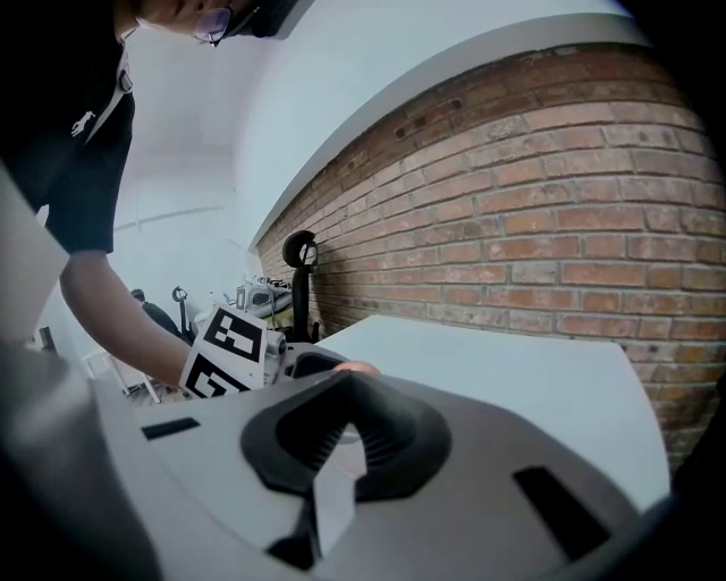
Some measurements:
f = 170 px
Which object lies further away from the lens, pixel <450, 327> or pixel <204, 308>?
pixel <204, 308>
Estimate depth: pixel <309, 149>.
53.7 cm
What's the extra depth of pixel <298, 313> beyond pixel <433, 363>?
27.9 cm
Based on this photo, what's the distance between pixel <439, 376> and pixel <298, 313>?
51.1 cm
